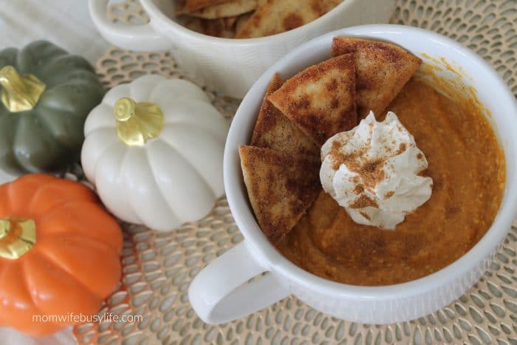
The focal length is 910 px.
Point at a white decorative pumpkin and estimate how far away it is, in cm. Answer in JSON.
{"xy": [155, 152], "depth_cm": 45.8}
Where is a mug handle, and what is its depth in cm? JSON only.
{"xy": [233, 287], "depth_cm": 37.6}
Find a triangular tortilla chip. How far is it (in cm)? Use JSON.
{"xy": [279, 187], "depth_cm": 40.4}
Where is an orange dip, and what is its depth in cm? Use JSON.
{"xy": [425, 226], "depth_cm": 40.0}
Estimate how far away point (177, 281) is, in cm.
46.5
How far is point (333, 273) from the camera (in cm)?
39.9
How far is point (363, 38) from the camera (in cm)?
41.7
